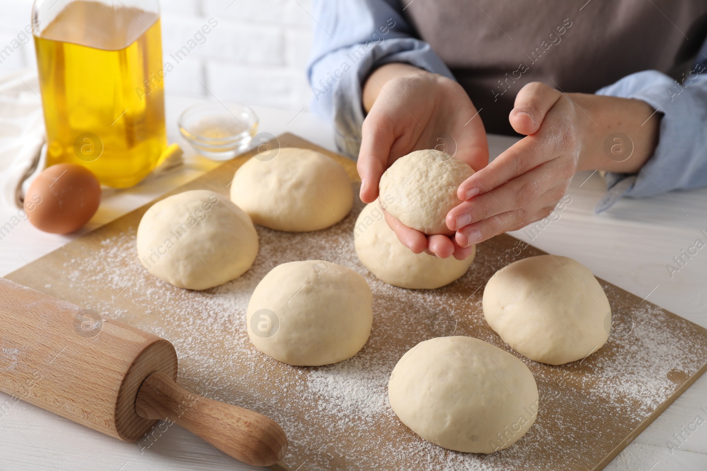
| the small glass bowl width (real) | 6.8cm. |
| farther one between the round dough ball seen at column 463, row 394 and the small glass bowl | The small glass bowl. |
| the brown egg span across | 4.8cm. |
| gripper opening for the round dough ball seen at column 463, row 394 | 8.8cm. |
